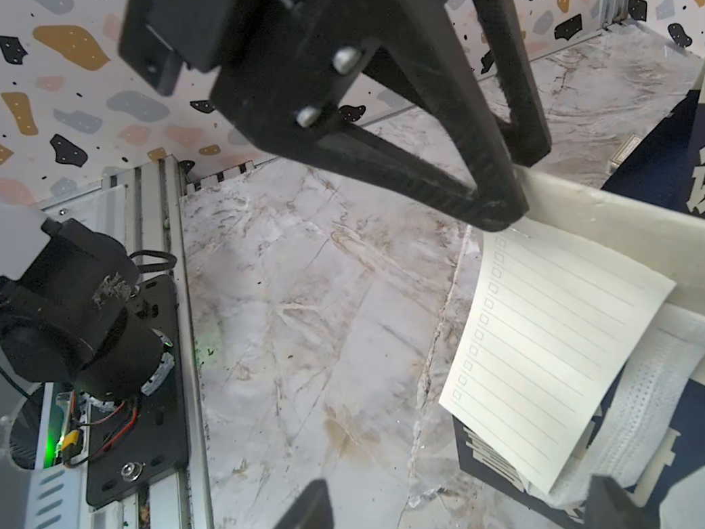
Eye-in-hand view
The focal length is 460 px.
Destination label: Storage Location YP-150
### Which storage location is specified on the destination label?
The specified storage location is YP-150.

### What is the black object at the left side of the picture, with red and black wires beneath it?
It appears to be part of a robotic arm, mounted on a black base plate.

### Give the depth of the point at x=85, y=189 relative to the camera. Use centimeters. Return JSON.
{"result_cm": 68.2}

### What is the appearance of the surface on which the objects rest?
A pale, marble-patterned surface.

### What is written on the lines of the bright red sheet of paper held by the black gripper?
The sheet of paper is cream-coloured rather than red, and its lines appear to be blank.

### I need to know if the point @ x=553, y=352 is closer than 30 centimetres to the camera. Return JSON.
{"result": true}

